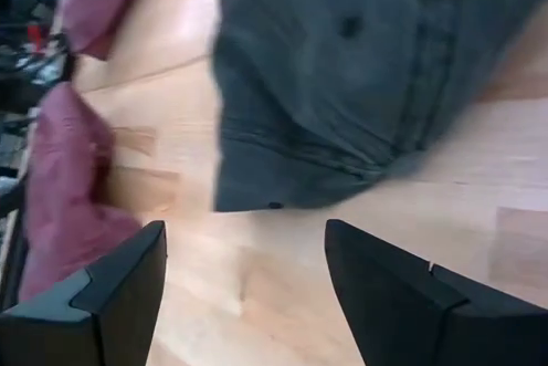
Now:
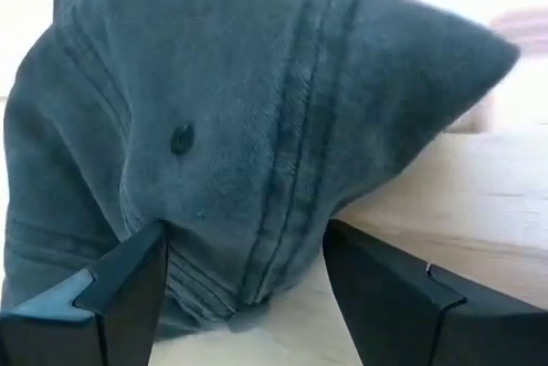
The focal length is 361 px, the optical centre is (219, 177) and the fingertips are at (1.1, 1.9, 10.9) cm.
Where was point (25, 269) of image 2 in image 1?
[238, 149]
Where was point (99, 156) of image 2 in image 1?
[280, 67]
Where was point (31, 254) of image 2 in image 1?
[241, 138]
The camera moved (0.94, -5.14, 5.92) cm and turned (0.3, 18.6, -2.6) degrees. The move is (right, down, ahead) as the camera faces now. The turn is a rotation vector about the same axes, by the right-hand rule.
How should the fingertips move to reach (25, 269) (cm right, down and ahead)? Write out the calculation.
Match in image 1: (238, 149)
Lens distortion: small
With the camera's turn undone = (238, 149) rotated by (-0.3, -18.6, 2.6) degrees = (120, 148)
Parallax in y = 148 - 269 = -121 px
Pixels from centre = 148 - 177 = -29 px
Depth = (focal length * move down - pixels from centre * move ahead) / parallax = (361 * (-5.14) - (-29) * 5.92) / (-121) = (-1855.54 - (-171.68)) / (-121) = -1683.86 / (-121) = 13.9 cm
Right of the camera = (x - centre x) * depth / focal length = (25 - 219) * 13.9 / 361 = -7.5 cm
Down from the camera = (y - centre y) * depth / focal length = (269 - 177) * 13.9 / 361 = 3.5 cm
Offset = (right, down, depth) - fingertips = (-7.5, 3.5, 13.9) - (1.1, 1.9, 10.9) = (-8.6, 1.6, 3.0) cm
Is that point where the fingertips would close? no
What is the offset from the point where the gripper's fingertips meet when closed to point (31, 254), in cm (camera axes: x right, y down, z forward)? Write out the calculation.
Match in image 1: (241, 138)
Lens distortion: small
With the camera's turn undone = (241, 138) rotated by (-0.3, -18.6, 2.6) degrees = (123, 137)
Parallax in y = 137 - 254 = -117 px
Pixels from centre = 137 - 177 = -40 px
Depth = (focal length * move down - pixels from centre * move ahead) / parallax = (361 * (-5.14) - (-40) * 5.92) / (-117) = (-1855.54 - (-236.8)) / (-117) = -1618.74 / (-117) = 13.8 cm
Right of the camera = (x - centre x) * depth / focal length = (31 - 219) * 13.8 / 361 = -7.2 cm
Down from the camera = (y - centre y) * depth / focal length = (254 - 177) * 13.8 / 361 = 2.9 cm
Offset = (right, down, depth) - fingertips = (-7.2, 2.9, 13.8) - (1.1, 1.9, 10.9) = (-8.3, 1.0, 2.9) cm
Is that point where the fingertips would close? no
